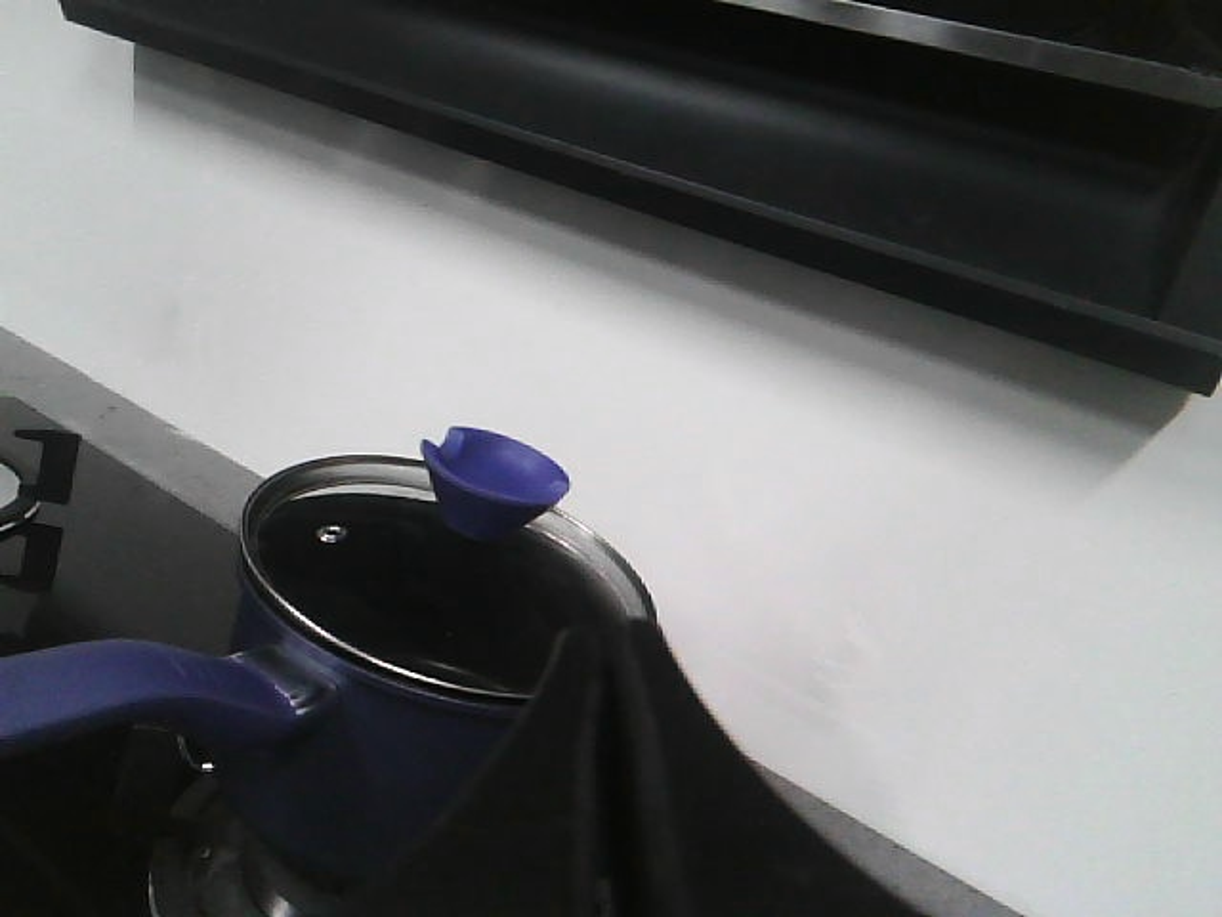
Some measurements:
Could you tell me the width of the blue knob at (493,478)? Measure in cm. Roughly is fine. From the image, the width of the blue knob at (493,478) is estimated at 5 cm.
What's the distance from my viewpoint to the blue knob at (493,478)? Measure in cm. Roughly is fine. The distance between the lens and the blue knob at (493,478) is 39 cm.
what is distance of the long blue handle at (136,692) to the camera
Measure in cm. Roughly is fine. The estimated depth of the long blue handle at (136,692) from the camera is 25 cm.
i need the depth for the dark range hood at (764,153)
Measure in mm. From the lens, the dark range hood at (764,153) is about 529 mm away.
